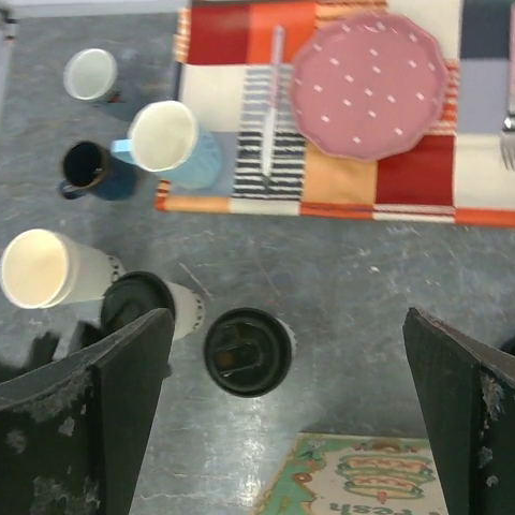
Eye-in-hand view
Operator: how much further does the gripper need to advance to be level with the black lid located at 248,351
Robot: Roughly 11.6 centimetres ahead of the tips.
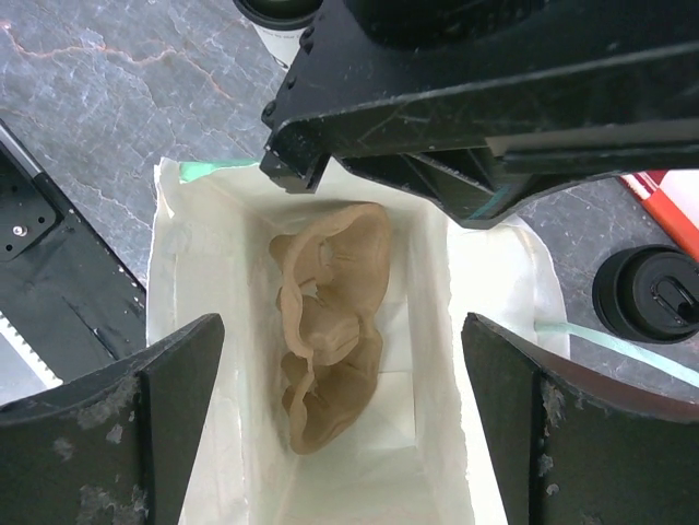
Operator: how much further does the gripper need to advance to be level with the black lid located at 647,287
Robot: Roughly 13.9 centimetres ahead of the tips.
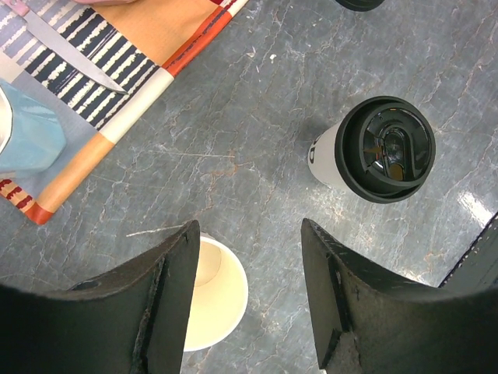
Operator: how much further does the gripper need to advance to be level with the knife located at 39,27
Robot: Roughly 23.6 centimetres ahead of the tips.
